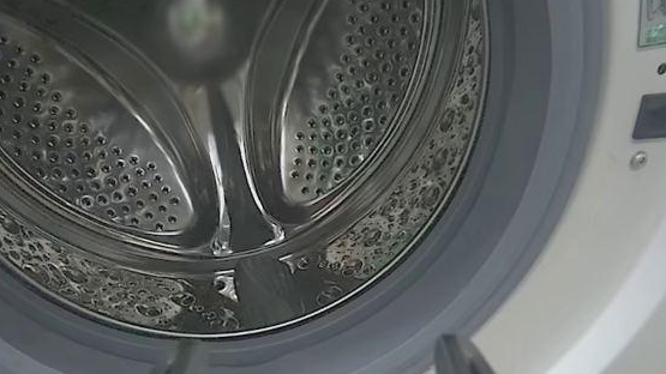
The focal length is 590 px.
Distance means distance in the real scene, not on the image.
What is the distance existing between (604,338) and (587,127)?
0.378ft

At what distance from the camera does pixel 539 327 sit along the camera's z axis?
298mm

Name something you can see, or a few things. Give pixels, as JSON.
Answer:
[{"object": "drum", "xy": [189, 107]}]

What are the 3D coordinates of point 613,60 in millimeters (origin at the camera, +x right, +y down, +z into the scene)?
(111, -49, 247)

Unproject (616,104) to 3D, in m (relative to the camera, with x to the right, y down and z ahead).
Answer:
(0.117, -0.033, 0.256)

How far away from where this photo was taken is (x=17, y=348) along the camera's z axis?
23.8cm

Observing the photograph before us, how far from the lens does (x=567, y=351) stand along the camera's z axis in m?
0.303

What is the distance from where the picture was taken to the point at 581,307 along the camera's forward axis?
0.298 metres

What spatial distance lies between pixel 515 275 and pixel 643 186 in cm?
6.9

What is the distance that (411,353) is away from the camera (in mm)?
290

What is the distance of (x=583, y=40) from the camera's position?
9.38 inches

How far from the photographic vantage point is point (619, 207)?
278 millimetres

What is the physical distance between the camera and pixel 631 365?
312 mm
